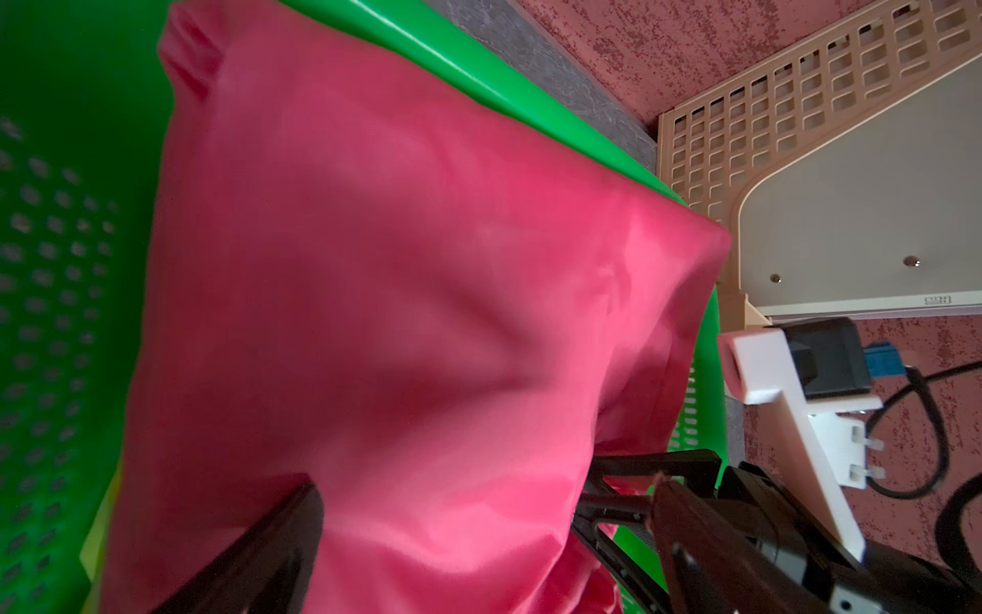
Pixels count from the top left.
Operator: how far r the fingers from the green basket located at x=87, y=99
Reply in plain English.
Robot: Around 0.152 m to the green basket.
Operator: Should you shift left or right to be lined up with the red cloth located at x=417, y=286? Reply in plain English.
Robot: Should be left.
Operator: How much reach is still needed along the approach axis to get level with the red cloth? Reply in plain English.
Robot: 0.036 m forward.
